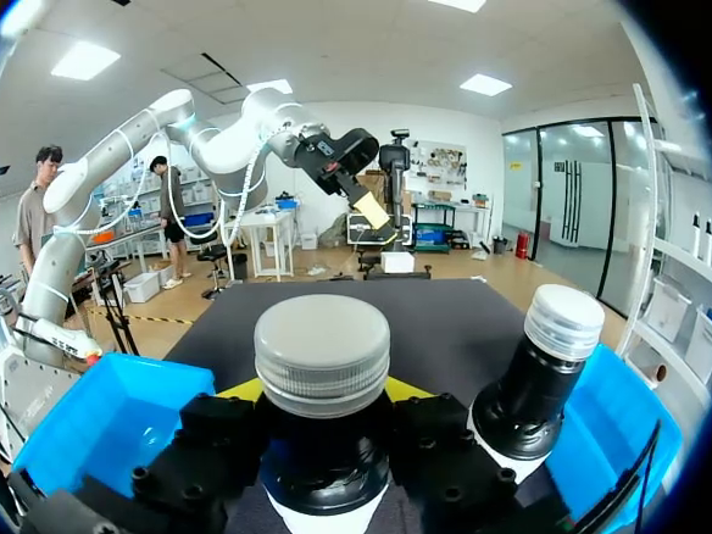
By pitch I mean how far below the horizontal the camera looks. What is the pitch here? Approximately 18°
